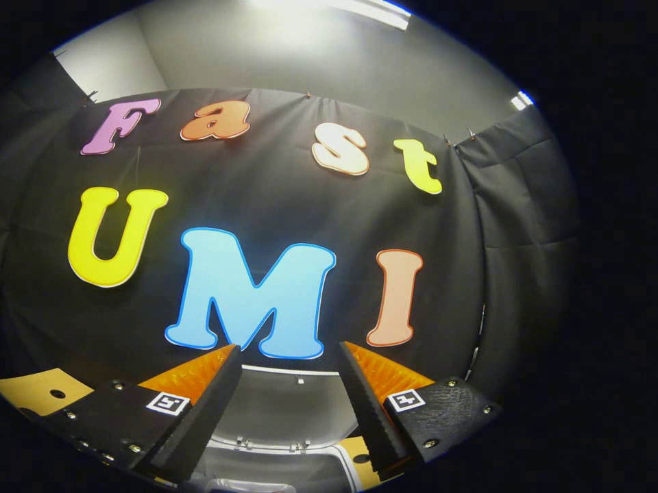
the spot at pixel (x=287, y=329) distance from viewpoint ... 441 millimeters
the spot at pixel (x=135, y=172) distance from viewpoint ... 382 millimeters
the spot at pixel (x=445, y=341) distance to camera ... 576 millimeters
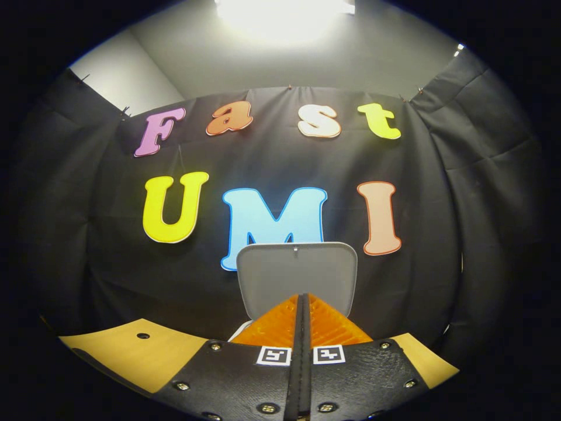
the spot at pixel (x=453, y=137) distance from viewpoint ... 522 millimeters
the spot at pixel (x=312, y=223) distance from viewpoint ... 602 millimeters
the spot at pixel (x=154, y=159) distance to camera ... 667 millimeters
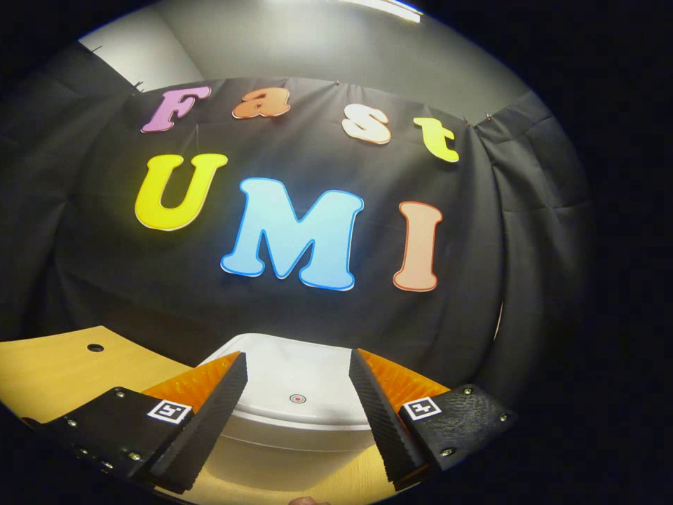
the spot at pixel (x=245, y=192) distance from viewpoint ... 572 millimeters
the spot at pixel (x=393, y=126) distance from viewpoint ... 712 millimeters
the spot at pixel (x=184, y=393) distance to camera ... 70 millimeters
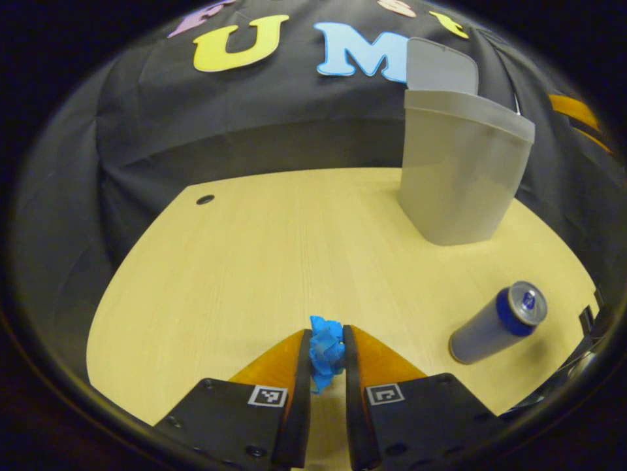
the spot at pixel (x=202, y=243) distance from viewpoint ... 348 millimeters
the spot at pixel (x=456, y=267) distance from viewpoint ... 269 millimeters
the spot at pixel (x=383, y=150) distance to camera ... 632 millimeters
